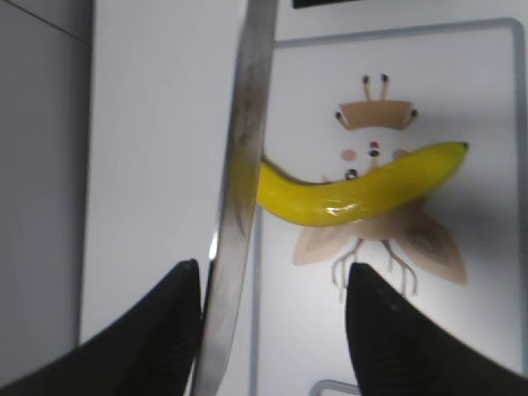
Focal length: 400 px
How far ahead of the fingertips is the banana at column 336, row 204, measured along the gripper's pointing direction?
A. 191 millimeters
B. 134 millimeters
A
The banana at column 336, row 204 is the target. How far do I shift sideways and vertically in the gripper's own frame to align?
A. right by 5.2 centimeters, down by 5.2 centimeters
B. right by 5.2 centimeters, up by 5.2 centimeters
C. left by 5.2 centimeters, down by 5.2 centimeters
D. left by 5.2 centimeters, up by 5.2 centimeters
A
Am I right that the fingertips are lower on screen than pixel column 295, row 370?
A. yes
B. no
B
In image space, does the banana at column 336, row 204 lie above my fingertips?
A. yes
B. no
A
